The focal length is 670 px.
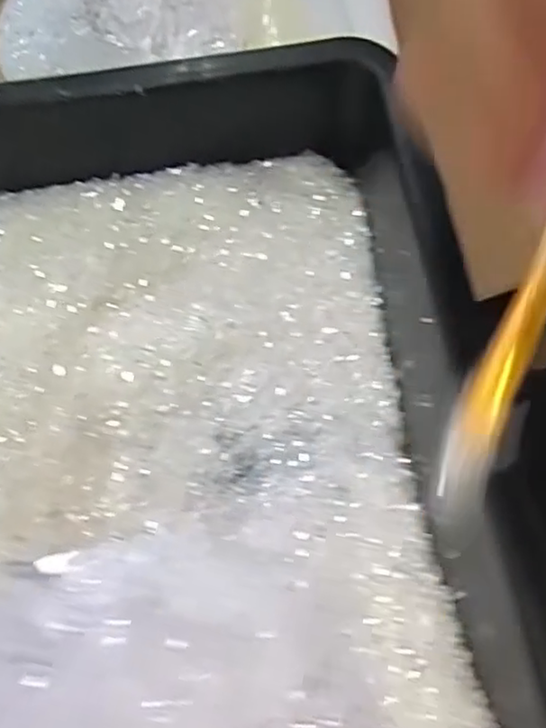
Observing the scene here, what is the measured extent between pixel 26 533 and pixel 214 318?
10.6cm

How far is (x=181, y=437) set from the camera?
0.28 metres

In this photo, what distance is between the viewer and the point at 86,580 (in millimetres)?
241

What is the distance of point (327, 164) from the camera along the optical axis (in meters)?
0.29

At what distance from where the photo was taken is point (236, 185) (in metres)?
0.28

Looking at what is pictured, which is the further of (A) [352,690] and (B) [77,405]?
(B) [77,405]

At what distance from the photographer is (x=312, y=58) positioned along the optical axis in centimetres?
24.4

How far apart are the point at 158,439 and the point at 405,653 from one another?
0.388 feet

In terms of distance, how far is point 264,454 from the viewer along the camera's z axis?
0.922 ft

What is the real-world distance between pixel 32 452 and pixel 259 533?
0.09 m

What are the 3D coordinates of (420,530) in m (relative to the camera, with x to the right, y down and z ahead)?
(0.055, 0.061, 0.259)

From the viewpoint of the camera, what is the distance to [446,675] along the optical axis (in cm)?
23.0

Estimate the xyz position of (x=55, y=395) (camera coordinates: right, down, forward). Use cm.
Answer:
(-8.5, 1.2, 26.3)

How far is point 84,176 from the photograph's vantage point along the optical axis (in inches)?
10.88

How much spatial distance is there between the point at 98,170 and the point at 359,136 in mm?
111

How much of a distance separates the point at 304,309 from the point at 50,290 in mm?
104

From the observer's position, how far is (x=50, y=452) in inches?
10.05

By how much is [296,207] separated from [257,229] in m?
0.02

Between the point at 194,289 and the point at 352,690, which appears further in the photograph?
the point at 194,289

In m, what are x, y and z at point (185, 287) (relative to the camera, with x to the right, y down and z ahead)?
(-0.037, -0.032, 0.283)
